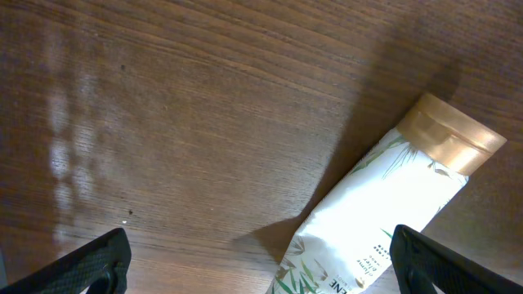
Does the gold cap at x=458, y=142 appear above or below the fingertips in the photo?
In the photo, the gold cap at x=458, y=142 is above the fingertips.
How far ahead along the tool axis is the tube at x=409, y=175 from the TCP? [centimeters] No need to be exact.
That'd be 6 centimeters.
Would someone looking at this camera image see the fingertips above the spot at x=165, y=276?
Yes.
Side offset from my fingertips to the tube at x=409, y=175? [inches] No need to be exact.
That's 3 inches right.
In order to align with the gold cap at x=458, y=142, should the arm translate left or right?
Right, judging by the image.
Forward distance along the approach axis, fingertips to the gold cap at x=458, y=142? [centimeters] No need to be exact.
I'd say 5 centimeters.
